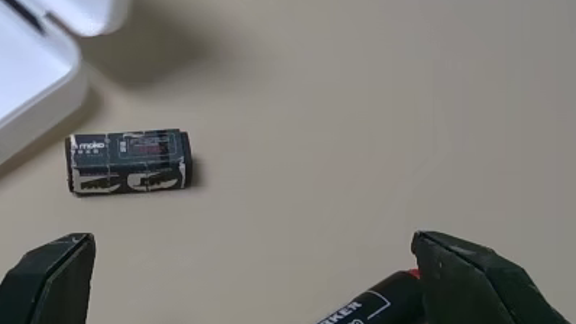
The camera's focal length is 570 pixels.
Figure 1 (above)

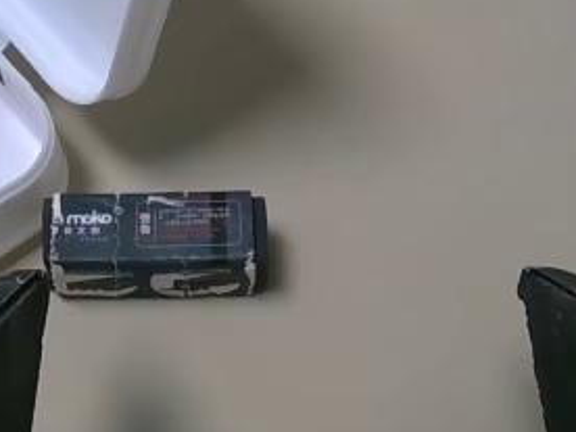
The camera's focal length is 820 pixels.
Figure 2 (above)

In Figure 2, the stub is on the left.
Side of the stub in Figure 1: left.
